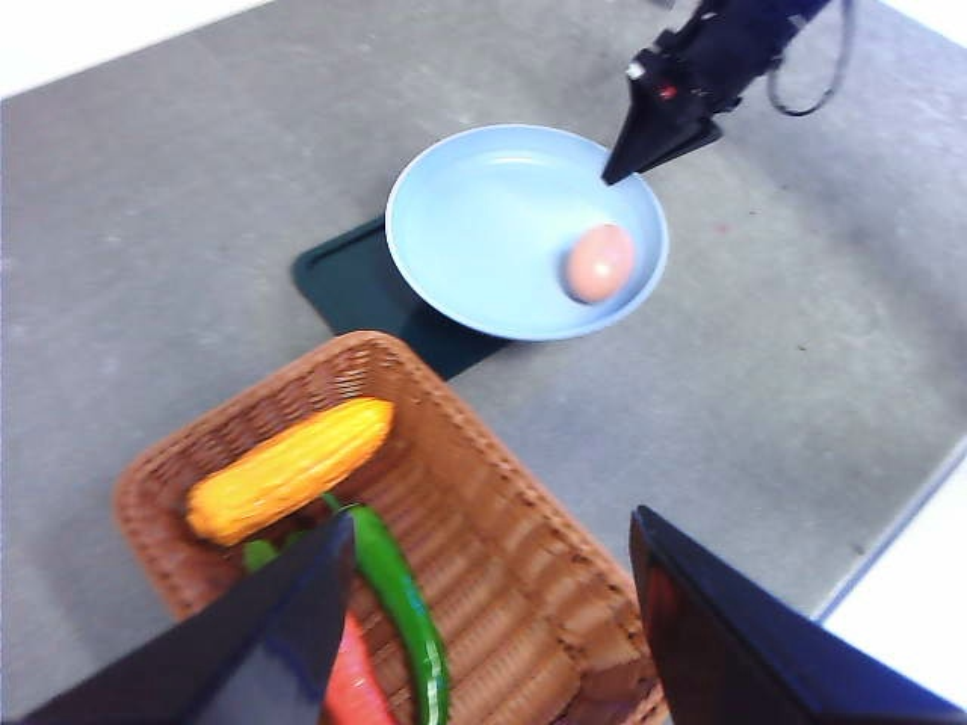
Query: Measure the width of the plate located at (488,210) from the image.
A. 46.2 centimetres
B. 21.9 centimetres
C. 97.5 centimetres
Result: B. 21.9 centimetres
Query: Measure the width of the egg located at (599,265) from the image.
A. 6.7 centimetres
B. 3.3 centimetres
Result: A. 6.7 centimetres
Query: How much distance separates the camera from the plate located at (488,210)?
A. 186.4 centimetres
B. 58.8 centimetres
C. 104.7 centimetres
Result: B. 58.8 centimetres
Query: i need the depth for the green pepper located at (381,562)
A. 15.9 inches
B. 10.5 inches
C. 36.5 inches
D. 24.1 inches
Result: A. 15.9 inches
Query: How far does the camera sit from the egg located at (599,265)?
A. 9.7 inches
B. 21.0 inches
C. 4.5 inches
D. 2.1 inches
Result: B. 21.0 inches
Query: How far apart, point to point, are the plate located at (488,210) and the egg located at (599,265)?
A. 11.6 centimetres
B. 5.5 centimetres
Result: A. 11.6 centimetres
